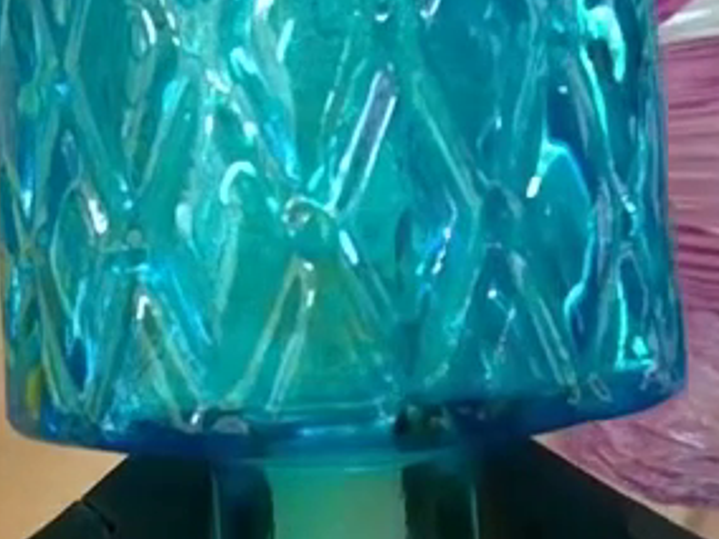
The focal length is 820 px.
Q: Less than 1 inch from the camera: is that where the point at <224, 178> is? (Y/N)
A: N
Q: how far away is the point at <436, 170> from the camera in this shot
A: approximately 2.8 inches
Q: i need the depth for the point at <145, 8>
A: approximately 2.8 inches
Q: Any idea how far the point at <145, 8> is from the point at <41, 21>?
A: approximately 0.4 inches
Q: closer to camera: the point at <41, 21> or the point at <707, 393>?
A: the point at <41, 21>
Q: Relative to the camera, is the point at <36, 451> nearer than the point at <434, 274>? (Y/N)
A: N
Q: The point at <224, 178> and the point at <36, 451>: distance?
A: approximately 5.7 inches
